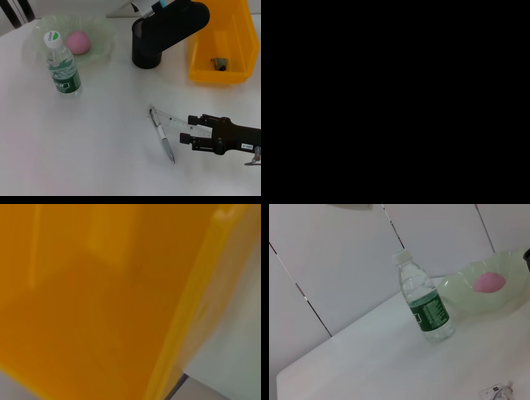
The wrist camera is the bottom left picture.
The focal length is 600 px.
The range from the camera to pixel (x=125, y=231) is 40.6 cm.
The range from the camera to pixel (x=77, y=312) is 39.6 cm.
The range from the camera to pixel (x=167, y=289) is 41.3 cm.
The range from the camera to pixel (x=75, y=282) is 41.5 cm.
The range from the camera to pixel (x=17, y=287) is 38.4 cm.
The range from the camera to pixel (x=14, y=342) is 37.0 cm.
